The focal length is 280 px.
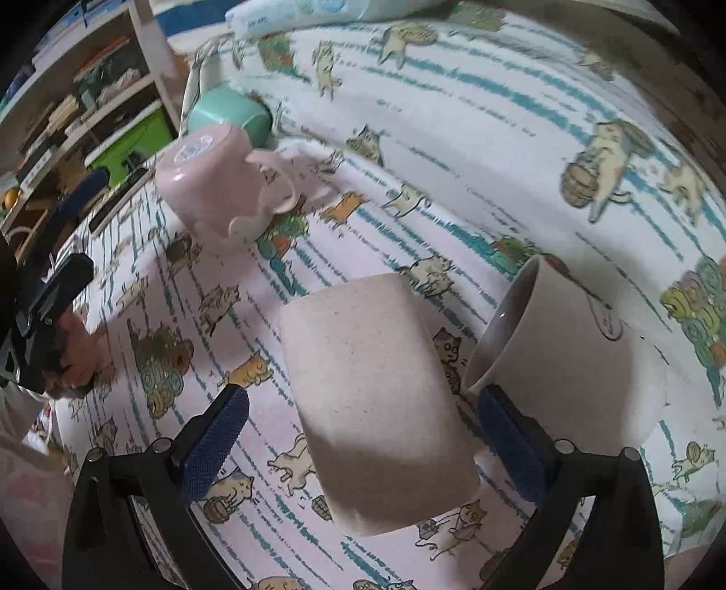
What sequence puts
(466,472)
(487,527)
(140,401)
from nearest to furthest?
(466,472), (487,527), (140,401)

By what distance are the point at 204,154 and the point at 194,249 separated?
0.356ft

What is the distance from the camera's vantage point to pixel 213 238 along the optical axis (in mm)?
199

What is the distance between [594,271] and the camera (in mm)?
108

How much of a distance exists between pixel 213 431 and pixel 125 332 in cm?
21.2

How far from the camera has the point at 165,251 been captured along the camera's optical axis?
0.758 ft

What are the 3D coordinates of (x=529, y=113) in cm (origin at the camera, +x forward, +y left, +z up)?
(8.9, -7.7, 8.9)

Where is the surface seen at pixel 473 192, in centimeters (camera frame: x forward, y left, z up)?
(14.9, -6.7, 6.8)

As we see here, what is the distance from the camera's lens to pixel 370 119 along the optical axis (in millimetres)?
166

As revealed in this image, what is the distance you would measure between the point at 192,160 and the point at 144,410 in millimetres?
194

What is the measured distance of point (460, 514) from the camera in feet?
0.406

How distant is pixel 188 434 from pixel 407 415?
76mm

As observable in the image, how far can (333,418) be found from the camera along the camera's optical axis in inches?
3.87

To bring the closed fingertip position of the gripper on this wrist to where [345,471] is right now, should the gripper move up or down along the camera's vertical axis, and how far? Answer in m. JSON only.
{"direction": "down", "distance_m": 0.025}

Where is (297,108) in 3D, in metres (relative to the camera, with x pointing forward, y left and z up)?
(0.220, 0.065, 0.196)

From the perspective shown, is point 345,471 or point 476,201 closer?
point 345,471

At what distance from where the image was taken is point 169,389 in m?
0.169

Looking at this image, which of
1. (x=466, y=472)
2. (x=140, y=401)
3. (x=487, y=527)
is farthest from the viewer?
(x=140, y=401)

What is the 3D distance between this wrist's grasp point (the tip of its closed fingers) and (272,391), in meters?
0.073

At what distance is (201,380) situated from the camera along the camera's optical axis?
17.2 centimetres

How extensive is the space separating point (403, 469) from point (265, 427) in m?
0.104

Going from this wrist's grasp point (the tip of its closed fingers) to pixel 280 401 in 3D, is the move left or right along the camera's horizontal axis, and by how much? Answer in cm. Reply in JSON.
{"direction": "left", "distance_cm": 5.3}

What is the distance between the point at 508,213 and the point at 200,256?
0.813 feet

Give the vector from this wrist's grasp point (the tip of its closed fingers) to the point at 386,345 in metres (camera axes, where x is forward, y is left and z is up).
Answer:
(-0.022, -0.008, 0.021)

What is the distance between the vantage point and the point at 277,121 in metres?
0.270

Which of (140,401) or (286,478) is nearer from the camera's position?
(286,478)
